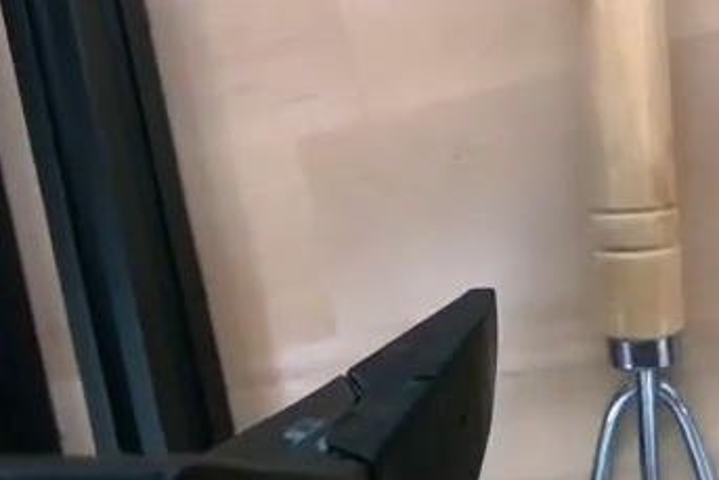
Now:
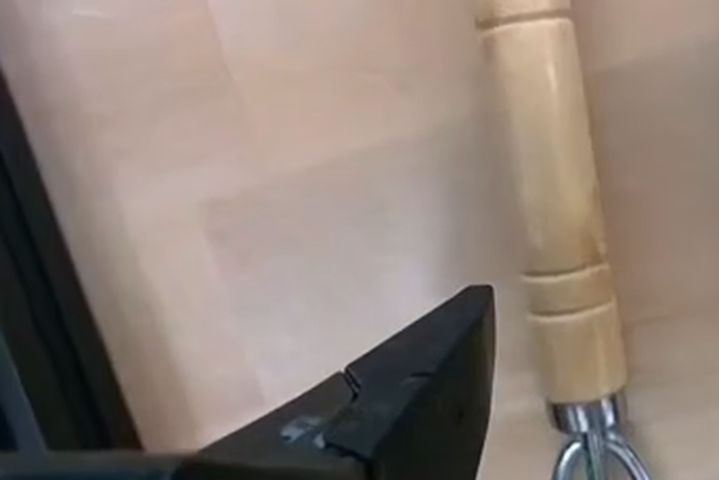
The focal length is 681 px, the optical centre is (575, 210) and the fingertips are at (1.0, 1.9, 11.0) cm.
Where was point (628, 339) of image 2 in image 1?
[690, 286]
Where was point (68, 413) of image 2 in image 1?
[166, 335]
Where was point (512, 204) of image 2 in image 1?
[592, 148]
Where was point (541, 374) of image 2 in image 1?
[603, 311]
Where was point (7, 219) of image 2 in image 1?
[134, 137]
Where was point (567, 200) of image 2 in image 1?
[643, 143]
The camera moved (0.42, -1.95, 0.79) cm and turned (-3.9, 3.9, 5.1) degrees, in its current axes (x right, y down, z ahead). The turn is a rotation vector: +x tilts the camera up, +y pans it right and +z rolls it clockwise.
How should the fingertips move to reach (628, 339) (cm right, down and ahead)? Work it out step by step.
Match in image 1: (690, 286)
Lens distortion: small
With the camera's turn undone = (690, 286) rotated by (3.9, -3.9, -5.1) degrees = (647, 231)
Disparity in y = 231 - 339 = -108 px
Pixels from centre = 231 - 210 = 21 px
Depth = (focal length · move down - pixels from centre · move ahead) / disparity = (681 · (-1.95) - 21 · 0.79) / (-108) = (-1327.95 - 16.59) / (-108) = -1344.54 / (-108) = 12.4 cm
Right of the camera = (x - centre x) · depth / focal length = (628 - 575) · 12.4 / 681 = 1.0 cm
Down from the camera = (y - centre y) · depth / focal length = (339 - 210) · 12.4 / 681 = 2.3 cm
From the fingertips = (right, down, depth) - fingertips = (1.0, 2.3, 12.4) - (1.0, 1.9, 11.0) = (0.0, 0.4, 1.4) cm
Between the fingers? maybe
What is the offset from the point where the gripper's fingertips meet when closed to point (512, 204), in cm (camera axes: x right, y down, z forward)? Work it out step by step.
Match in image 1: (592, 148)
Lens distortion: small
With the camera's turn undone = (592, 148) rotated by (3.9, -3.9, -5.1) degrees = (538, 102)
Disparity in y = 102 - 204 = -102 px
Pixels from centre = 102 - 210 = -108 px
Depth = (focal length · move down - pixels from centre · move ahead) / disparity = (681 · (-1.95) - (-108) · 0.79) / (-102) = (-1327.95 - (-85.32)) / (-102) = -1242.63 / (-102) = 12.2 cm
Right of the camera = (x - centre x) · depth / focal length = (512 - 575) · 12.2 / 681 = -1.1 cm
Down from the camera = (y - centre y) · depth / focal length = (204 - 210) · 12.2 / 681 = -0.1 cm
From the fingertips = (right, down, depth) - fingertips = (-1.1, -0.1, 12.2) - (1.0, 1.9, 11.0) = (-2.1, -2.0, 1.2) cm
Between the fingers? no
